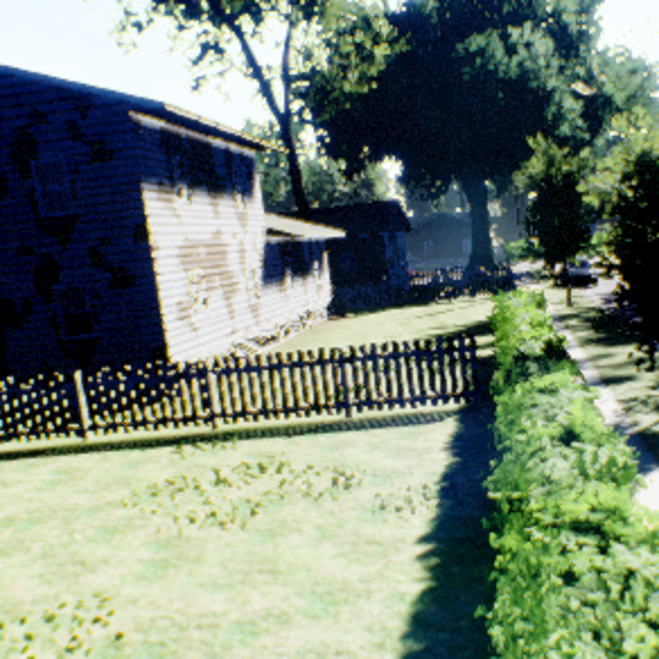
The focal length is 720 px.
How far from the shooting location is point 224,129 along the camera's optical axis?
2400 cm

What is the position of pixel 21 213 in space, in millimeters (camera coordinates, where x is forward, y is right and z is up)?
(21999, -8465, 3263)

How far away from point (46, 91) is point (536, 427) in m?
18.7

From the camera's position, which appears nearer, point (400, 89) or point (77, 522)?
point (77, 522)

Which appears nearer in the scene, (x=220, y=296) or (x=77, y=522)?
(x=77, y=522)

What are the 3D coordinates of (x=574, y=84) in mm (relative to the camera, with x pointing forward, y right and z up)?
(59685, 21170, 21041)

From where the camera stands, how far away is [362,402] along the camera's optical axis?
16266 mm

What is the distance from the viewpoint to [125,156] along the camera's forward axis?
21.1 m

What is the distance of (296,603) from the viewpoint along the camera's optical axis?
317 inches

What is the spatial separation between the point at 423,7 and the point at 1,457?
51842 mm

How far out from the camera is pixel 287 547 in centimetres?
964

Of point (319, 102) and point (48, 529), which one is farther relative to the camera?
point (319, 102)

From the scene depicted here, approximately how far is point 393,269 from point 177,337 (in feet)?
94.9

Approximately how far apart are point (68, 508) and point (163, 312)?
9.29 m

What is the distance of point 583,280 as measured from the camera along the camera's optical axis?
129 feet

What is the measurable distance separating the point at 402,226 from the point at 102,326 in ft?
122

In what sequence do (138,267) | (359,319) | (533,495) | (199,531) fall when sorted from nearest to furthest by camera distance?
(533,495), (199,531), (138,267), (359,319)

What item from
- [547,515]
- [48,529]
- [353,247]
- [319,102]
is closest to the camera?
[547,515]

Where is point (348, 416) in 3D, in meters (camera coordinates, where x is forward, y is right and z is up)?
(16.31, 0.52, -1.96)

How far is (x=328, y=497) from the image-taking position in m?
11.3

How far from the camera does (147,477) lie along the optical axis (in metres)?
14.0

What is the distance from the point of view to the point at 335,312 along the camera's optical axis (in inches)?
1726

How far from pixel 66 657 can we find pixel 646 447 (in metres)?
8.41
